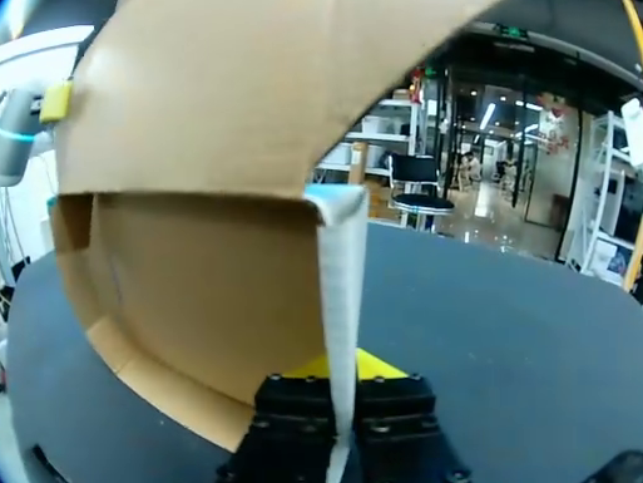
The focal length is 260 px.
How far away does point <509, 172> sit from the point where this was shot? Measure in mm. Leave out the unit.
3433
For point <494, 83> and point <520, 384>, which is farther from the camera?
point <494, 83>
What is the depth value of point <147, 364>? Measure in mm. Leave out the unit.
153
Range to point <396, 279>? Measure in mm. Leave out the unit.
332
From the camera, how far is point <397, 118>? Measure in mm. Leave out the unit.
2569
